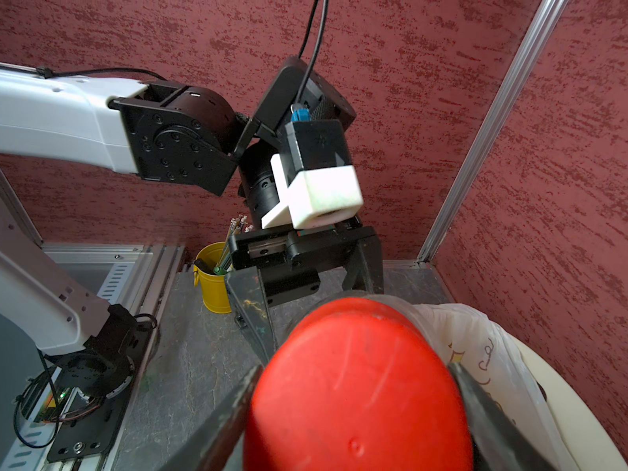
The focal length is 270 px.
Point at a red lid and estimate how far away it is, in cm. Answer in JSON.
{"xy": [358, 389], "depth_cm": 7.3}
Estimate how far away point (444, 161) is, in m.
0.711
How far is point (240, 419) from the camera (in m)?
0.076
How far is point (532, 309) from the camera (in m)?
0.563
